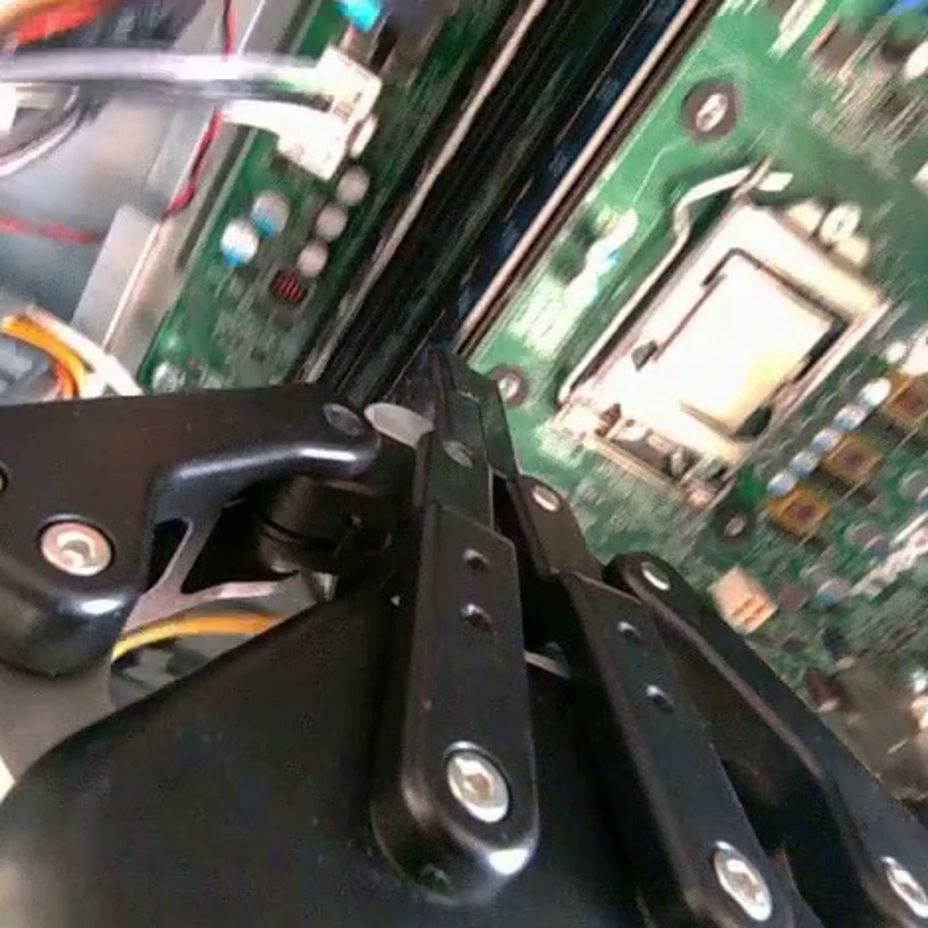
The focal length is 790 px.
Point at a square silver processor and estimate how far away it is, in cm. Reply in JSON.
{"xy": [762, 309], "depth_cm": 17.9}
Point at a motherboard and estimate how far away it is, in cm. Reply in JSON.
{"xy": [754, 349], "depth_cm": 18.3}
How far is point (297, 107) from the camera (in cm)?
13.8
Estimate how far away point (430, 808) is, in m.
0.061
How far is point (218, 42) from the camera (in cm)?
16.8
